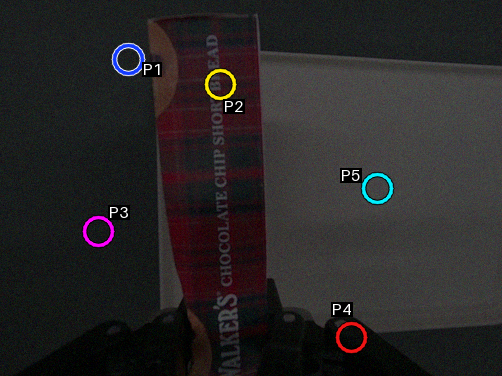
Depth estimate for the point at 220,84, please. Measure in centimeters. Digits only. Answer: 10.7
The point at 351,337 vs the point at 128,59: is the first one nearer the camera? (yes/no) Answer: yes
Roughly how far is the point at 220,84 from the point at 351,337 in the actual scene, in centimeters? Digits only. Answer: 9.7
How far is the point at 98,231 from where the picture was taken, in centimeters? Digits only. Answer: 28.3
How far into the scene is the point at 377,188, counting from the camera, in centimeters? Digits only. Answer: 31.2
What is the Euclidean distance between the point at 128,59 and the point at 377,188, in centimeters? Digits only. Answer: 26.8
